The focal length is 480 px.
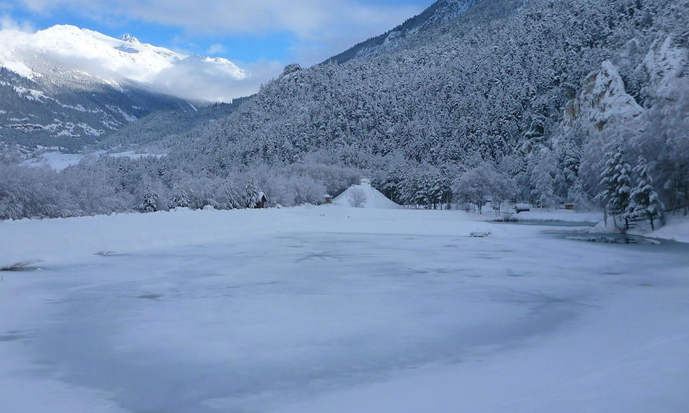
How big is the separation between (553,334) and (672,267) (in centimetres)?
1206

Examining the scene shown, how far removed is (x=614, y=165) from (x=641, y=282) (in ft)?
92.4

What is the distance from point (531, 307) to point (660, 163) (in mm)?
35542

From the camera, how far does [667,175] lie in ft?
125

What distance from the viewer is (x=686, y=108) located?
2013 cm

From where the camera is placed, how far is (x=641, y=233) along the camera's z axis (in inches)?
1410

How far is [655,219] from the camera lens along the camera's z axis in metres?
36.5

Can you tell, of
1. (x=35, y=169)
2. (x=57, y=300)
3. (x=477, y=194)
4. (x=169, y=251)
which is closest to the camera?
(x=57, y=300)

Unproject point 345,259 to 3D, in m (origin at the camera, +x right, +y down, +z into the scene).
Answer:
(0.03, 2.09, 18.96)

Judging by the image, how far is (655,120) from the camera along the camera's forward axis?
42.5 m

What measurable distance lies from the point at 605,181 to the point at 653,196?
419 centimetres

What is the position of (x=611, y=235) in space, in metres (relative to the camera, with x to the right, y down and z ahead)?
(19.79, 2.13, 35.51)

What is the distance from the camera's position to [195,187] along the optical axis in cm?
7256

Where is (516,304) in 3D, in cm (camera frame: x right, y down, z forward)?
(382, 217, 1068)

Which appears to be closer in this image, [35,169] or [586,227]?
[35,169]

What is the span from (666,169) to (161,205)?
59176mm

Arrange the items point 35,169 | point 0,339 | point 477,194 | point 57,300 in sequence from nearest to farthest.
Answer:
point 0,339 < point 57,300 < point 35,169 < point 477,194

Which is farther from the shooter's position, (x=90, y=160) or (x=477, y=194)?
(x=477, y=194)

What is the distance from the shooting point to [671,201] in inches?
1544

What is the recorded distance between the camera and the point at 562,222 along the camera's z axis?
5699 centimetres

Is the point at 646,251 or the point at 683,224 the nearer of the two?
the point at 646,251

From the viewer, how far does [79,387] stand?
5.69 metres

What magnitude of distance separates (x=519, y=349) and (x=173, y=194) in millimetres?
62401
